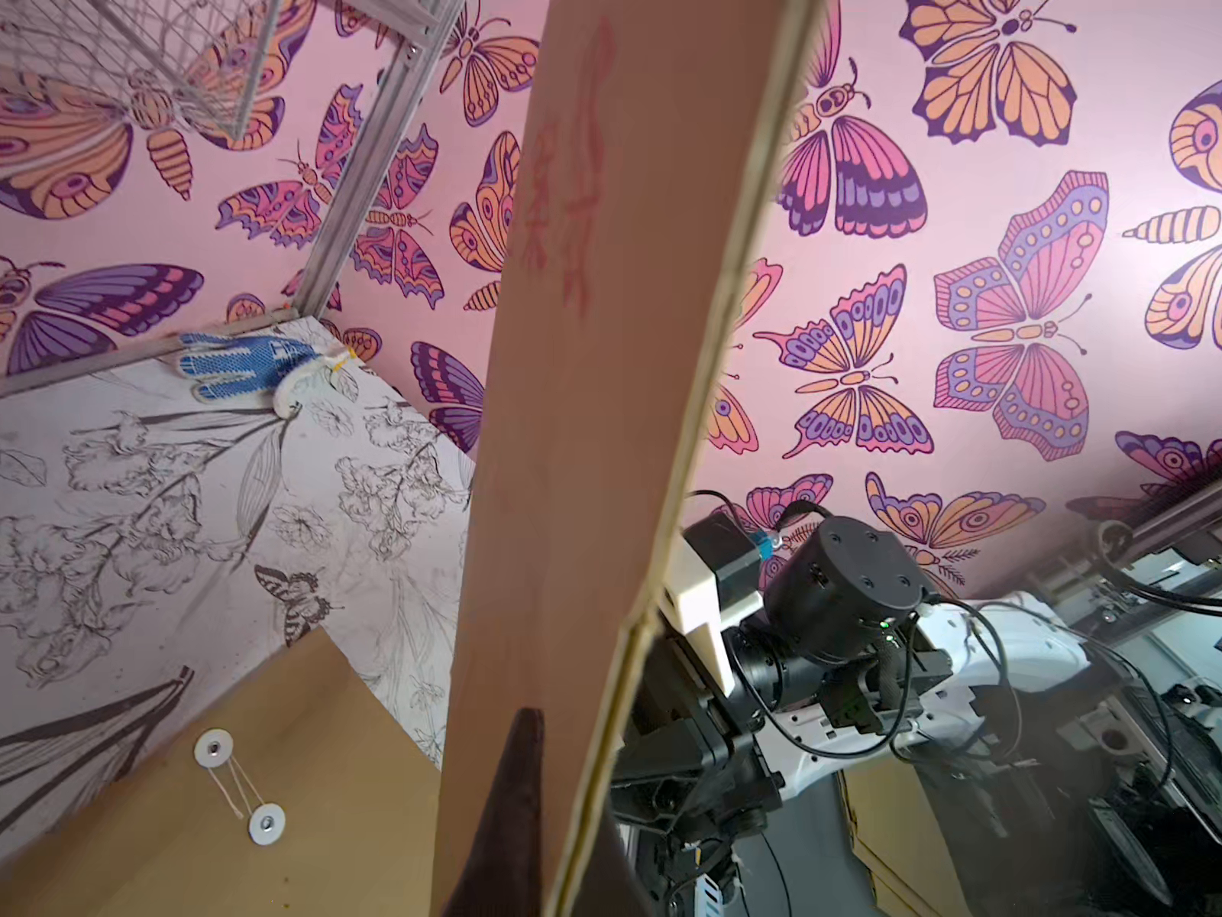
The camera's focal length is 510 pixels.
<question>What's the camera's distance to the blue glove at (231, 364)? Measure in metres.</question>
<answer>0.608 metres.</answer>
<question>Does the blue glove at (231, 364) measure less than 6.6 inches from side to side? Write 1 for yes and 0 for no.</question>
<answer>1</answer>
